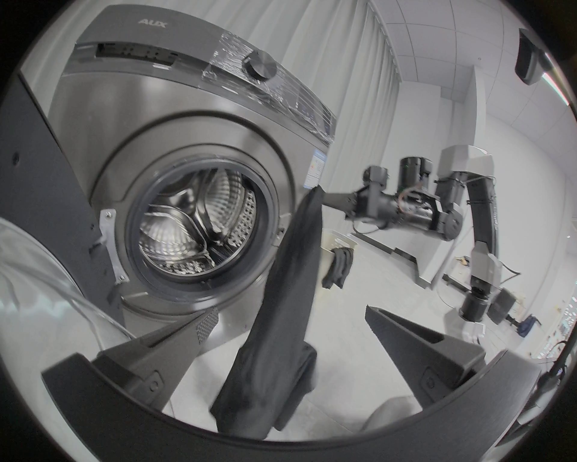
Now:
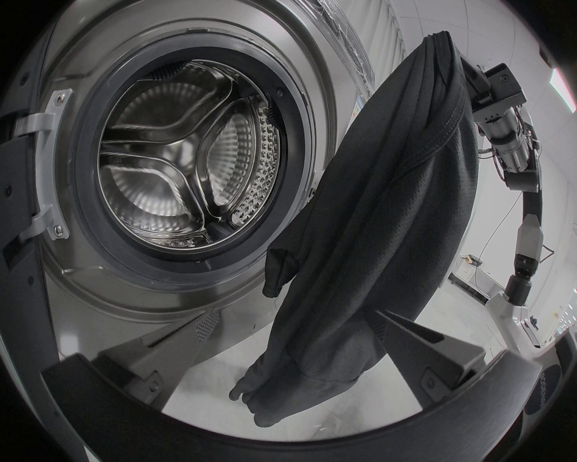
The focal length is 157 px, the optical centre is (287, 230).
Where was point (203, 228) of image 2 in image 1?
[205, 251]
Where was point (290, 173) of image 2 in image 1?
[263, 219]
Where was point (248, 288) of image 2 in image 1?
[241, 295]
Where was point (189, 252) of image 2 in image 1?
[198, 276]
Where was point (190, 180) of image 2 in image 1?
[193, 217]
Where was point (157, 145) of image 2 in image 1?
[166, 196]
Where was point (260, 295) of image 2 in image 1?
[249, 302]
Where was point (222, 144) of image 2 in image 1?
[217, 185]
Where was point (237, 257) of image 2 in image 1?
[229, 278]
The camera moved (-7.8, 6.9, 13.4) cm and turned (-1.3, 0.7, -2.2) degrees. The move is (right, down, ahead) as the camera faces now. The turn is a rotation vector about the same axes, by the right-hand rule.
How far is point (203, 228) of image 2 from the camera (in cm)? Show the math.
In image 1: (205, 251)
Lens distortion: too large to triangulate
Depth ~ 50.9 cm
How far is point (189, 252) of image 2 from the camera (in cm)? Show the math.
In image 1: (198, 276)
Lens distortion: too large to triangulate
Depth ~ 26.3 cm
